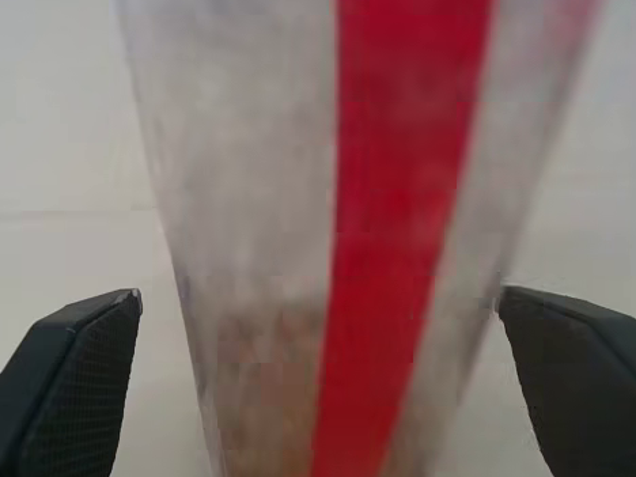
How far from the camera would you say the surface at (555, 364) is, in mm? 83 mm
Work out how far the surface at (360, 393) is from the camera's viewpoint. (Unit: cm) 7.8 cm
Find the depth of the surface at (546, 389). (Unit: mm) 85 mm
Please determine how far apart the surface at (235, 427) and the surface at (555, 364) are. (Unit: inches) 2.0 in
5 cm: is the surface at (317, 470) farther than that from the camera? yes
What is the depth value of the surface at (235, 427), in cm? 8.6 cm
